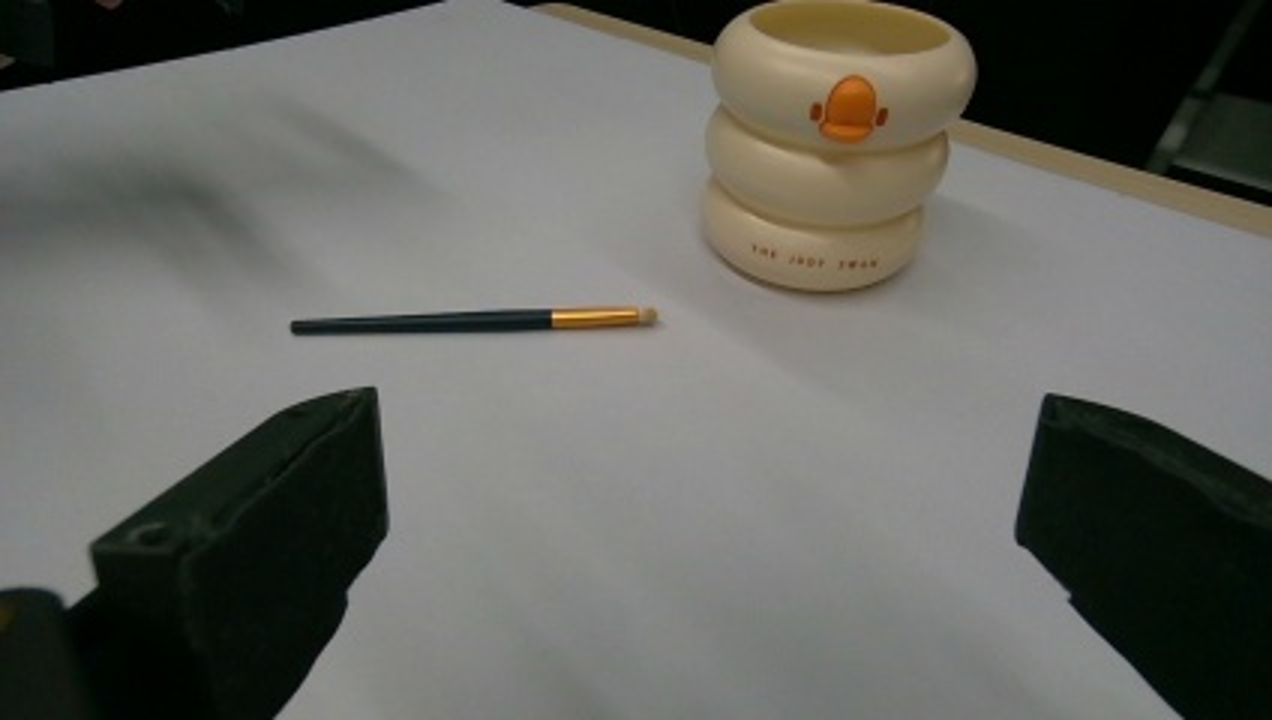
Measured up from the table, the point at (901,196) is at 4.9 centimetres.
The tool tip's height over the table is 9.4 centimetres.
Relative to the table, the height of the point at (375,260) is 0.0 centimetres.
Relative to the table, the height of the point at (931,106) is 8.3 centimetres.
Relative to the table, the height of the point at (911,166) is 6.0 centimetres.
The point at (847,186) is 5.5 centimetres above the table.
